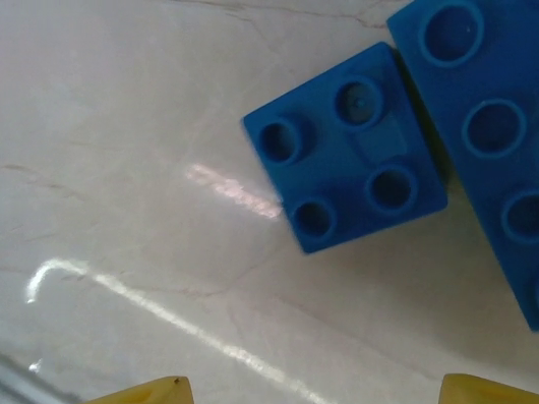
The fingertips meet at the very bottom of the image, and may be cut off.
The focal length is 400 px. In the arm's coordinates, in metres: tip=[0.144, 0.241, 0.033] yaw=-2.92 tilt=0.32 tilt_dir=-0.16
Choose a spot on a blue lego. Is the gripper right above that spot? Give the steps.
Blue lego: pixel (341, 148)
Going straight down, the gripper lands at: (338, 342)
Error right in the image: about 0.005 m
Error up in the image: about 0.056 m
Image right, in the arm's axes = (cos(yaw), sin(yaw)) = (cos(-2.92), sin(-2.92)) = (-0.976, -0.220)
Image up, in the arm's axes = (-sin(yaw), cos(yaw)) = (0.220, -0.976)
Move = error right * image right + error up * image up = 0.005 * (-0.976, -0.220) + 0.056 * (0.220, -0.976) = (0.007, -0.056) m
Target = tip + move = (0.144, 0.241) + (0.007, -0.056) = (0.151, 0.185) m
Distance to move = sqrt(0.007^2 + (-0.056)^2) = 0.056 m
Lined up (within 0.02 m)? 0.056 >= 0.02, so no
